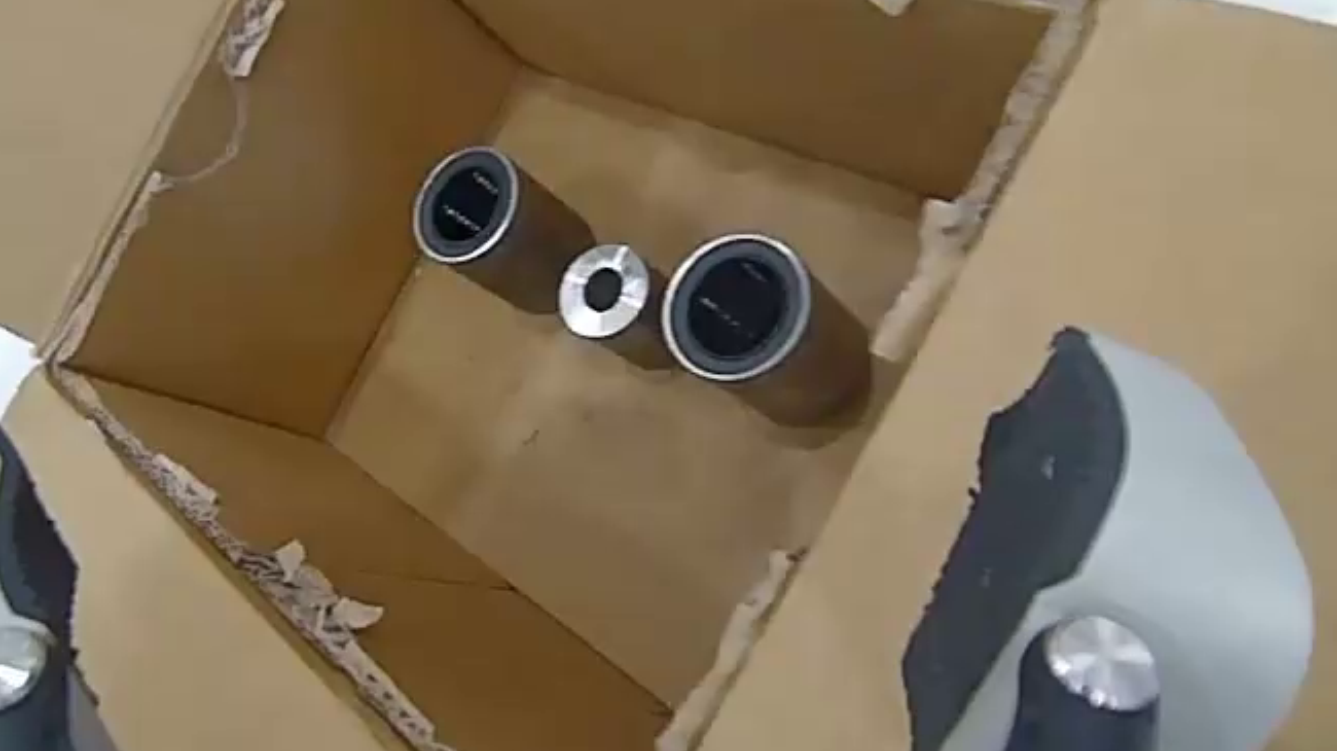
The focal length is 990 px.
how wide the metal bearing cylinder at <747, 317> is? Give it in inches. 1.8 in
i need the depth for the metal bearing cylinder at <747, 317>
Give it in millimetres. 332 mm
